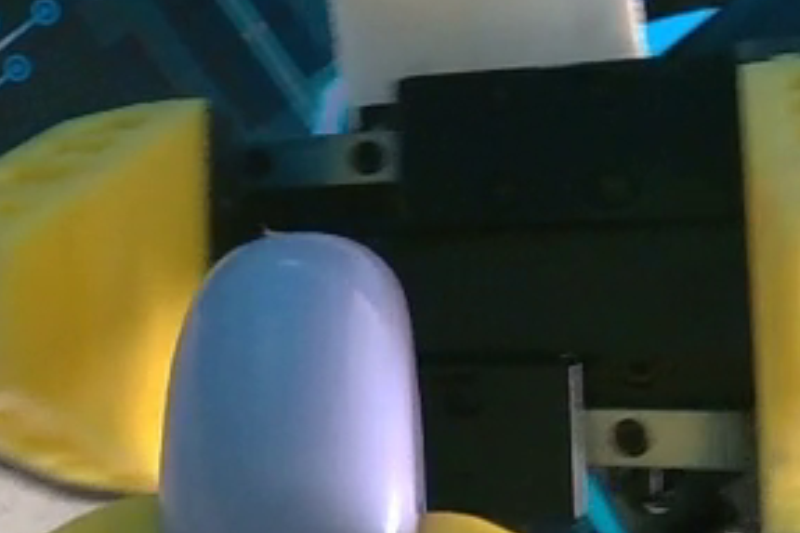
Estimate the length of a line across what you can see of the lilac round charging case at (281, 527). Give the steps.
True size ≈ 1.9 cm
Edges: (163, 527), (419, 527)
Apparent size = 419 - 163 = 256 px
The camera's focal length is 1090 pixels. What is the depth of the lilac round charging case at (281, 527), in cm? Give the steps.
Depth = focal length · true size / apparent size = 1090 · 1.9 / 256 = 8.1 cm
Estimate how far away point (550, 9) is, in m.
0.173
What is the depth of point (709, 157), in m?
0.153
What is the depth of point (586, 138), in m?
0.159
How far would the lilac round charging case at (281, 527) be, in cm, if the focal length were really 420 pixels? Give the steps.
Depth = focal length · true size / apparent size = 420 · 1.9 / 256 = 3.1 cm
